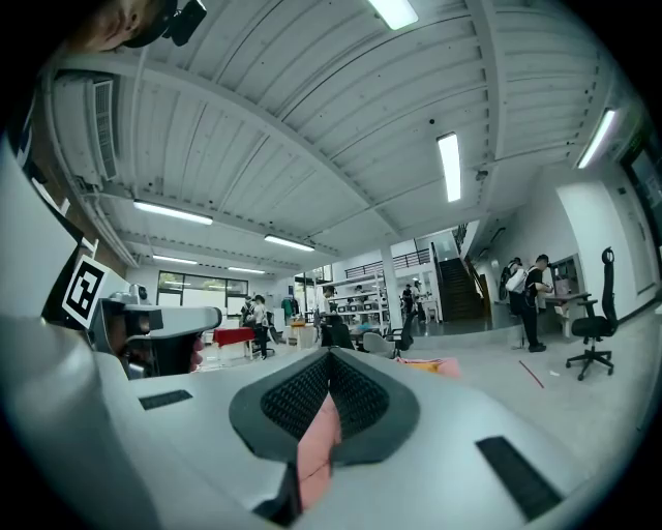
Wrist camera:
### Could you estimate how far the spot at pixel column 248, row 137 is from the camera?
122.7 centimeters

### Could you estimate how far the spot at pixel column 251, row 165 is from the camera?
158.5 centimeters

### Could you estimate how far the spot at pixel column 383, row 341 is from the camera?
190.4 centimeters

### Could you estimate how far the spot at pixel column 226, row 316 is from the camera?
491.2 centimeters

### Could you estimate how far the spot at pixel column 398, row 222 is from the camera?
324.1 centimeters

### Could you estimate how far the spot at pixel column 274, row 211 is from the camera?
256.3 centimeters

